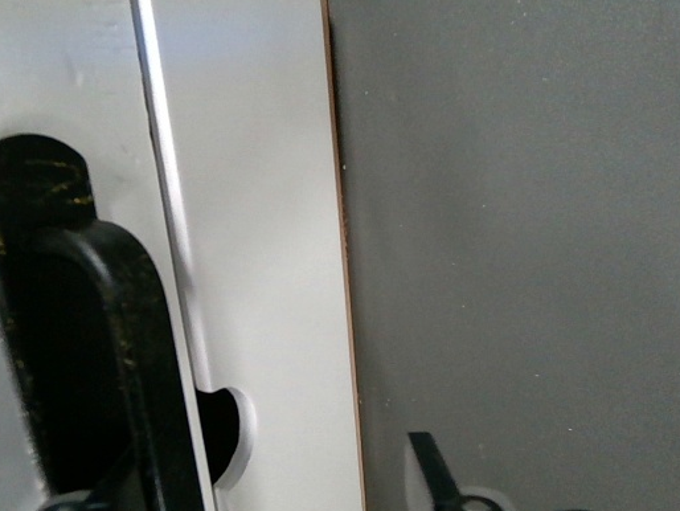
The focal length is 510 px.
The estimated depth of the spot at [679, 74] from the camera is 7.3 in.
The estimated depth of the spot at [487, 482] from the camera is 10.1 in.
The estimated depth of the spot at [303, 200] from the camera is 8.6 in.
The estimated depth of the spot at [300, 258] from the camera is 8.5 in.
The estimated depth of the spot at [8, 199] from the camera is 4.4 in.
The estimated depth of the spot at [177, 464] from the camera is 4.8 in.
